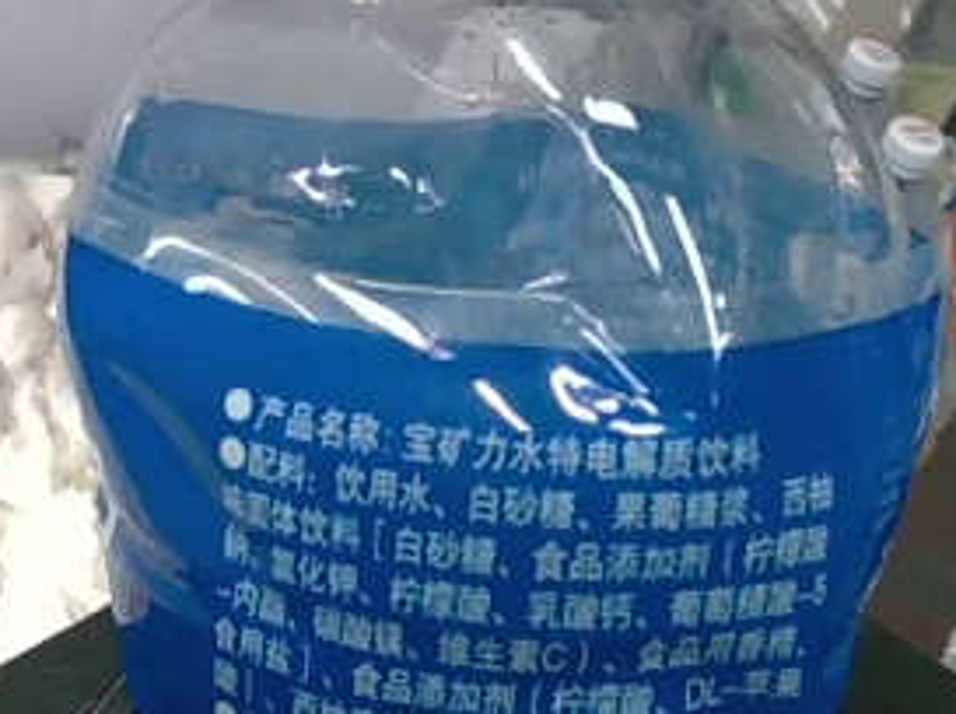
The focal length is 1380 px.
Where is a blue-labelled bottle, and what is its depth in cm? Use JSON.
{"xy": [502, 295], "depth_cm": 7.6}
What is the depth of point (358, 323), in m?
0.076
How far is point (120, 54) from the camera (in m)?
0.806
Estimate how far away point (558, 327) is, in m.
0.075
